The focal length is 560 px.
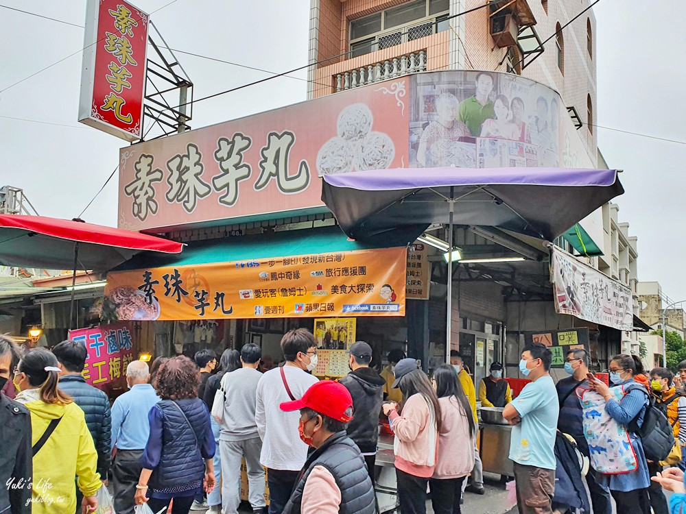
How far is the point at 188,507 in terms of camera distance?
440cm

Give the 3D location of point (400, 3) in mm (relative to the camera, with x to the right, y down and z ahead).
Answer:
(1363, -5976, 13141)

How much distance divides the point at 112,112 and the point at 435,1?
7467mm

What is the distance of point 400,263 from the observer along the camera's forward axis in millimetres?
6488

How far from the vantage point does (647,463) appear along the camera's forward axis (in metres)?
5.79

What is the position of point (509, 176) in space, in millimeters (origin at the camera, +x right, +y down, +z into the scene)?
(1510, -732, 5074)

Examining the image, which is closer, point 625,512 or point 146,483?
point 146,483

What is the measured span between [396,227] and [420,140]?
113 centimetres

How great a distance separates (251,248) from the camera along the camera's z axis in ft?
27.7

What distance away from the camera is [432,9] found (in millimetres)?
12547

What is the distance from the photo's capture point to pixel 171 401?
169 inches

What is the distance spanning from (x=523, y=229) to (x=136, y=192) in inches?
262

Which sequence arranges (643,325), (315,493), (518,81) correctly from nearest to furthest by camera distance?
(315,493), (518,81), (643,325)

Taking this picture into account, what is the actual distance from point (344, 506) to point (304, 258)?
4.92 m

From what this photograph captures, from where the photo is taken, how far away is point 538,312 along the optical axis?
13.6 m

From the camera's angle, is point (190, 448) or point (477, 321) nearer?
point (190, 448)

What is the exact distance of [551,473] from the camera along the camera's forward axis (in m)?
4.96

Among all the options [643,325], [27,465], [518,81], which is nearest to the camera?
[27,465]

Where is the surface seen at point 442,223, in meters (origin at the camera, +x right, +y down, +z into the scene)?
(1.29, -0.43, 7.25)

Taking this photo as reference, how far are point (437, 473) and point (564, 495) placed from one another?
125 centimetres

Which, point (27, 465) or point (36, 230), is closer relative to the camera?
point (27, 465)

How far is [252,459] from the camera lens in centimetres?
605

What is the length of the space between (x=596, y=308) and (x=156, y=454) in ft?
22.8
